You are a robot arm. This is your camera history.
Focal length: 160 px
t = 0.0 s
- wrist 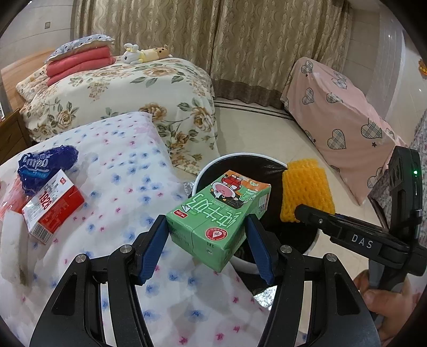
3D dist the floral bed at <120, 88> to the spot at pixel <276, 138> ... 1261 millimeters
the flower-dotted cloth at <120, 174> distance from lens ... 197 millimeters
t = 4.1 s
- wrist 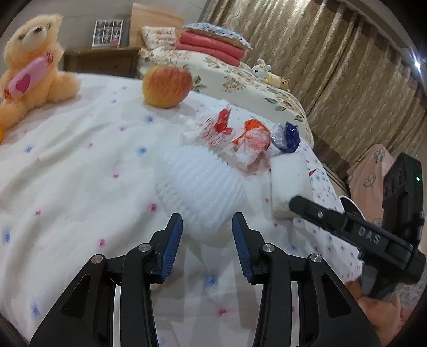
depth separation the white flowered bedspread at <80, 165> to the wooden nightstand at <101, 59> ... 594 millimeters
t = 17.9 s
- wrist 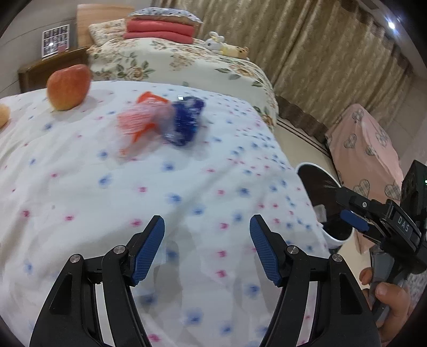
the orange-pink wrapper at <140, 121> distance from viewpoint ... 168 millimeters
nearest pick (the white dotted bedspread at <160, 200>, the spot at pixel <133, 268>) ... The spot at pixel <133, 268>
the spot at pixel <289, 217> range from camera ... 182 millimeters
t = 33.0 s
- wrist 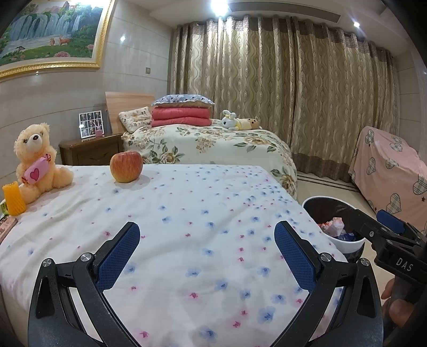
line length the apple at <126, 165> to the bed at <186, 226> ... 224 millimeters
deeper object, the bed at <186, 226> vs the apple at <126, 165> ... The apple
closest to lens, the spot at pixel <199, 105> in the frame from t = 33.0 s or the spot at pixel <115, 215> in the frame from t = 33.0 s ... The spot at pixel <115, 215> in the frame from t = 33.0 s
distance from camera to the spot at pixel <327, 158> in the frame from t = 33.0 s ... 1712 millimeters
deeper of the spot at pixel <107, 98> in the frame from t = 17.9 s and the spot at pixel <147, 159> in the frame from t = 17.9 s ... The spot at pixel <107, 98> in the frame from t = 17.9 s
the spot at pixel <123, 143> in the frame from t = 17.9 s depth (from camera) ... 160 millimeters
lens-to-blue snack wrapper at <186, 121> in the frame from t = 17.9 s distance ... 184 millimeters
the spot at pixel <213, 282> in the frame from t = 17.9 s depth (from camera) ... 114 millimeters
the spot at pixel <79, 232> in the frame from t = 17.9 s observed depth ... 104 millimeters
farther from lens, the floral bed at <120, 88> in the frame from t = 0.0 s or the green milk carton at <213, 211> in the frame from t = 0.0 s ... The floral bed
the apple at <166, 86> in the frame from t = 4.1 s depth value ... 234 millimeters
